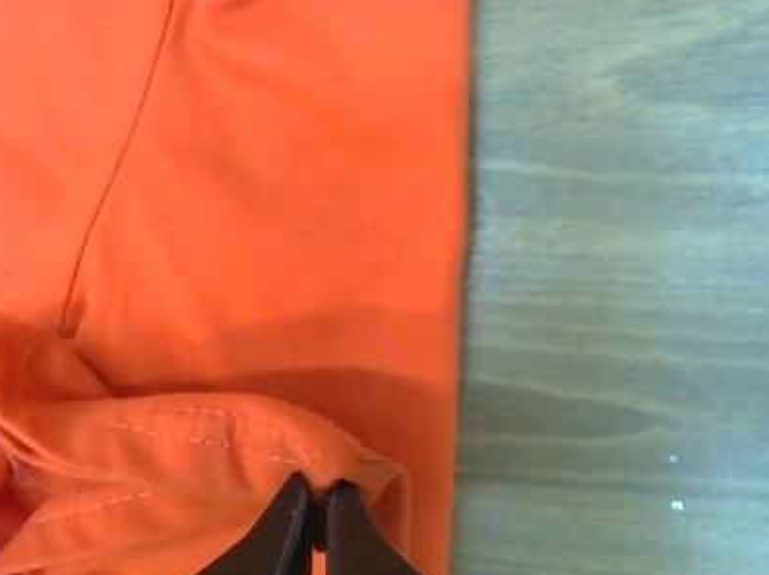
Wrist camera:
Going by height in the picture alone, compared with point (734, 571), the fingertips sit higher.
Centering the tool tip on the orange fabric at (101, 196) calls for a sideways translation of 2.1 inches left.
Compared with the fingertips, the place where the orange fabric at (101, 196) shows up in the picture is higher.
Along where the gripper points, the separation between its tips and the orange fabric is 3.0 inches.
